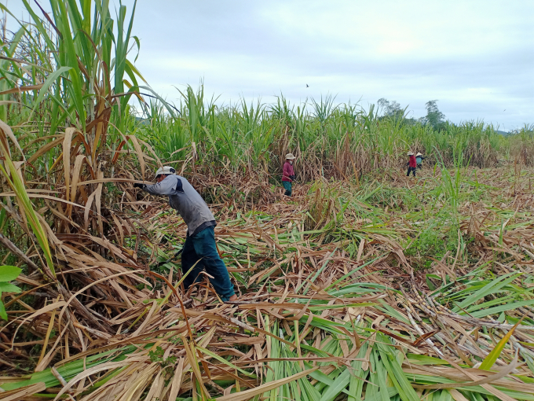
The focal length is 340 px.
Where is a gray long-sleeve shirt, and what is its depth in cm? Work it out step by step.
Location: (184, 202)
Edge pixels: (162, 181), (210, 226)
Apparent size = √((210 - 162)² + (226 - 181)²) = 66 px
Actual size ≈ 65.5 cm
Distance from the camera = focal length · actual size / apparent size = 340 · 65.5 / 66 = 337.4 cm
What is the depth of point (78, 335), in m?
2.048
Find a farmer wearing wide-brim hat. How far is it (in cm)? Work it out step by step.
Location: (195, 232)
Edge pixels: (165, 166), (226, 299)
Apparent size = √((226 - 165)² + (299 - 166)²) = 146 px
Actual size ≈ 145.8 cm
Distance from the camera = focal length · actual size / apparent size = 340 · 145.8 / 146 = 339.5 cm
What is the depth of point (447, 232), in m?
3.922
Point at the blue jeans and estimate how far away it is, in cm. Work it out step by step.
Location: (206, 262)
Edge pixels: (188, 235), (226, 300)
Apparent size = √((226 - 188)² + (300 - 235)²) = 75 px
Actual size ≈ 74.1 cm
Distance from the camera = focal length · actual size / apparent size = 340 · 74.1 / 75 = 335.9 cm
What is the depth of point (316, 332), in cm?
243.3
